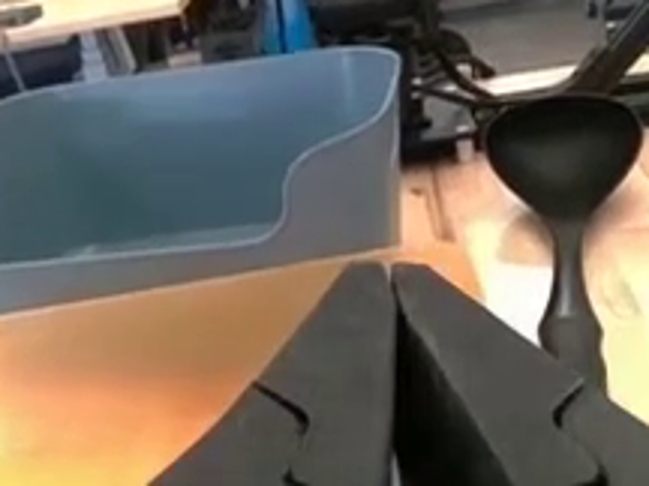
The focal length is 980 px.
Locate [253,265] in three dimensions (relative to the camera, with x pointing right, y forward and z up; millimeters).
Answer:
(-33, 460, -10)

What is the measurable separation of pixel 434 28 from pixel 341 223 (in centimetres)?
30.7

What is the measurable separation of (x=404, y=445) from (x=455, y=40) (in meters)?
0.741

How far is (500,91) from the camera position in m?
0.810

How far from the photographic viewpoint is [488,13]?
12.533 feet

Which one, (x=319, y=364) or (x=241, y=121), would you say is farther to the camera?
(x=241, y=121)

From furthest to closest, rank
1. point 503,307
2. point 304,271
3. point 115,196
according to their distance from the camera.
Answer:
1. point 115,196
2. point 503,307
3. point 304,271

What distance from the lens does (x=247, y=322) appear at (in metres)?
0.461

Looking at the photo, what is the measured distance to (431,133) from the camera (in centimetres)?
73.3

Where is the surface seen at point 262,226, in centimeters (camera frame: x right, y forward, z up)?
(-4.1, 64.3, 1.2)

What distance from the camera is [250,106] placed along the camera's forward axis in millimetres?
613

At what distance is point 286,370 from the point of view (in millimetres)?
79

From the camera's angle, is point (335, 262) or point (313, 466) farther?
point (335, 262)

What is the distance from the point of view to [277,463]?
0.065 metres

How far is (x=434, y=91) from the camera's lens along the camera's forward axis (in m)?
0.746

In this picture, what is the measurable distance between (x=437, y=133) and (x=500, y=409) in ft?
2.205

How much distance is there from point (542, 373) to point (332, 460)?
2.2 cm

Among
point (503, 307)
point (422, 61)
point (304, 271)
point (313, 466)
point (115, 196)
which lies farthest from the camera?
point (422, 61)

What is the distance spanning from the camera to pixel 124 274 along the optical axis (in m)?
0.466

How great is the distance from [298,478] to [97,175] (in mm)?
602

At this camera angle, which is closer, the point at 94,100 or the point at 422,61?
the point at 94,100

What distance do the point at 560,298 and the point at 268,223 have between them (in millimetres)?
213

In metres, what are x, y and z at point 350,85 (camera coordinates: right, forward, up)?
(0.016, 0.599, 0.098)
